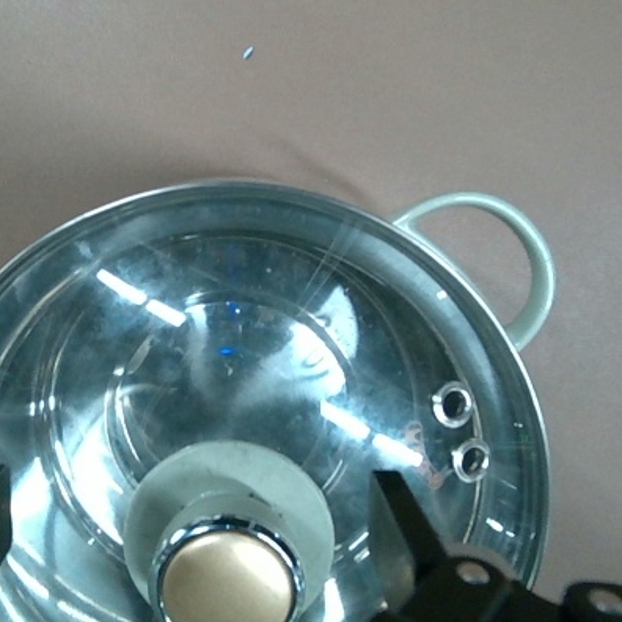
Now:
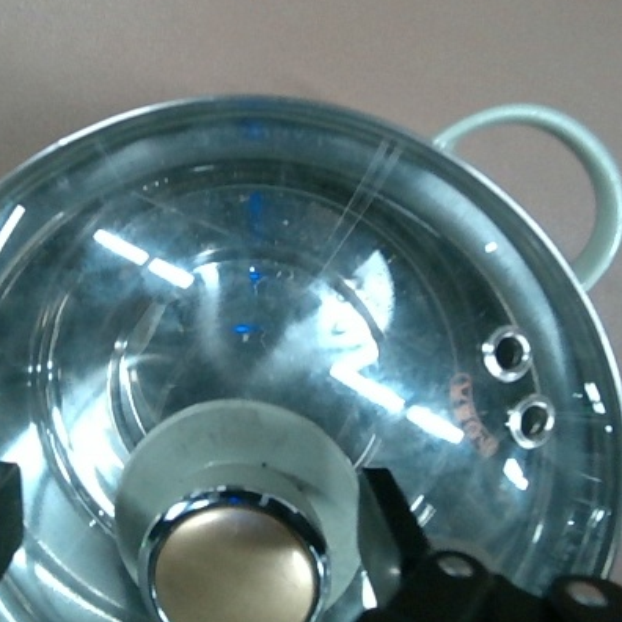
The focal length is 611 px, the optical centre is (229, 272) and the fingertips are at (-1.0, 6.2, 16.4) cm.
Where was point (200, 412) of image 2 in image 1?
[198, 450]
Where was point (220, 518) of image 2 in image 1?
[217, 542]
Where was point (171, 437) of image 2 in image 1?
[175, 471]
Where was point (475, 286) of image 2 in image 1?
[429, 340]
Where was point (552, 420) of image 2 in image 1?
[488, 459]
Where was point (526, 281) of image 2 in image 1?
[472, 341]
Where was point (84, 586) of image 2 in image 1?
[92, 604]
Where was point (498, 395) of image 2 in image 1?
[444, 438]
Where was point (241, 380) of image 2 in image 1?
[225, 410]
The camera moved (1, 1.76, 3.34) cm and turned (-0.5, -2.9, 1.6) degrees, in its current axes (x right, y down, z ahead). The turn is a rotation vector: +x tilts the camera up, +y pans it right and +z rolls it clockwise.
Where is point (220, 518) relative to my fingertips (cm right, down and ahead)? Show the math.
Match in image 1: (217, 542)
Lens distortion: small
With the camera's turn undone = (217, 542) rotated by (0.5, 2.9, -1.6) degrees = (255, 536)
Shift in x = 255 - 220 = 35 px
Pixels from centre = 255 - 229 = 26 px
Depth = (focal length · move right - pixels from centre · move ahead) / shift = (611 · 1 - 26 · 3.34) / 35 = (611 - 86.84) / 35 = 524.16 / 35 = 15.0 cm
Right of the camera = (x - centre x) · depth / focal length = (220 - 229) · 15.0 / 611 = -0.2 cm
Down from the camera = (y - centre y) · depth / focal length = (518 - 272) · 15.0 / 611 = 6.0 cm
Offset = (right, down, depth) - fingertips = (-0.2, 6.0, 15.0) - (-1.0, 6.2, 16.4) = (0.8, -0.2, -1.4) cm
If I closed now, would that point be between the fingertips? yes
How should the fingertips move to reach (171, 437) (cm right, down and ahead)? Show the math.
Match in image 1: (175, 471)
Lens distortion: small
With the camera's turn undone = (175, 471) rotated by (0.5, 2.9, -1.6) degrees = (212, 466)
Shift in x = 212 - 171 = 41 px
Pixels from centre = 212 - 229 = -17 px
Depth = (focal length · move right - pixels from centre · move ahead) / shift = (611 · 1 - (-17) · 3.34) / 41 = (611 - (-56.78)) / 41 = 667.78 / 41 = 16.3 cm
Right of the camera = (x - centre x) · depth / focal length = (171 - 229) · 16.3 / 611 = -1.5 cm
Down from the camera = (y - centre y) · depth / focal length = (437 - 272) · 16.3 / 611 = 4.4 cm
Offset = (right, down, depth) - fingertips = (-1.5, 4.4, 16.3) - (-1.0, 6.2, 16.4) = (-0.5, -1.8, -0.1) cm
If I closed now, would that point be between the fingertips? no
